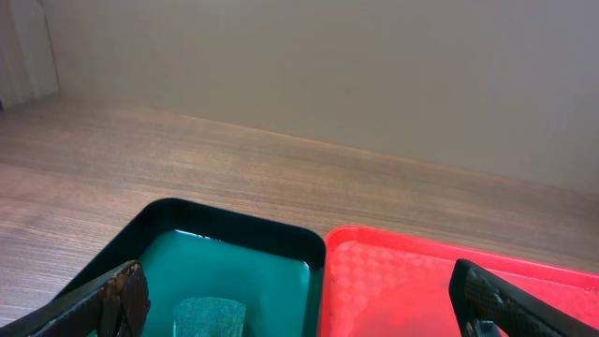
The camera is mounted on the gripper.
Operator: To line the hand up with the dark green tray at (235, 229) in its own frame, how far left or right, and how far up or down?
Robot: 6.9 cm left and 12.9 cm down
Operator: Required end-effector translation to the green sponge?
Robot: 6.6 cm left, 12.6 cm down and 8.1 cm forward
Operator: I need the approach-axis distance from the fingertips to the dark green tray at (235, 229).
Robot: 19.3 cm
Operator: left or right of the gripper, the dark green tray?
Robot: left
